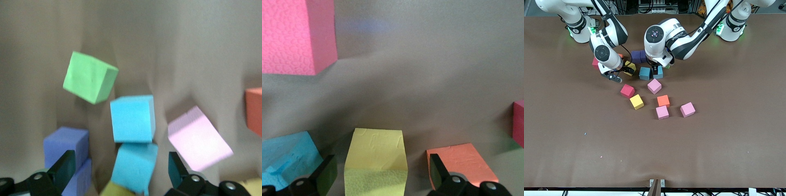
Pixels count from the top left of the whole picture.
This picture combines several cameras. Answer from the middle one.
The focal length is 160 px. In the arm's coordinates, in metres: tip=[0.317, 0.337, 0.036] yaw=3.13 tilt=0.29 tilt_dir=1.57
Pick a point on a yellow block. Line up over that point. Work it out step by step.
Yellow block: pixel (376, 163)
Where the gripper would land: (383, 156)
Gap right in the picture: about -0.006 m
Gap up in the picture: about 0.002 m
Picture right, in the arm's axes = (cos(yaw), sin(yaw)) = (cos(3.13), sin(3.13)) = (-1.000, 0.012)
Picture up, in the arm's axes = (-sin(yaw), cos(yaw)) = (-0.012, -1.000)
Move = gap right * picture right + gap up * picture up = -0.006 * (-1.000, 0.012) + 0.002 * (-0.012, -1.000) = (0.006, -0.002) m
New position = tip + move = (0.317, 0.337) + (0.006, -0.002) = (0.323, 0.335) m
Distance to move = sqrt(0.006^2 + (-0.002)^2) = 0.006 m
Lined up before the move (within 0.02 m)? 0.006 < 0.02, so yes
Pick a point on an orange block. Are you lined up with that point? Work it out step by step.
Orange block: pixel (460, 161)
Where the gripper would land: (383, 156)
Gap right in the picture: about 0.092 m
Gap up in the picture: about -0.027 m
Picture right, in the arm's axes = (cos(yaw), sin(yaw)) = (cos(3.13), sin(3.13)) = (-1.000, 0.012)
Picture up, in the arm's axes = (-sin(yaw), cos(yaw)) = (-0.012, -1.000)
Move = gap right * picture right + gap up * picture up = 0.092 * (-1.000, 0.012) + (-0.027) * (-0.012, -1.000) = (-0.092, 0.028) m
New position = tip + move = (0.317, 0.337) + (-0.092, 0.028) = (0.225, 0.365) m
Distance to move = sqrt((-0.092)^2 + 0.028^2) = 0.096 m
Lined up (within 0.02 m)? 0.096 >= 0.02, so no
